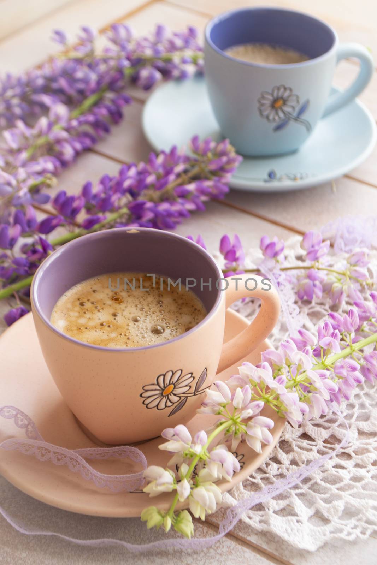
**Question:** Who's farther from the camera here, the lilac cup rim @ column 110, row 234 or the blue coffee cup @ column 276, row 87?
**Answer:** the blue coffee cup

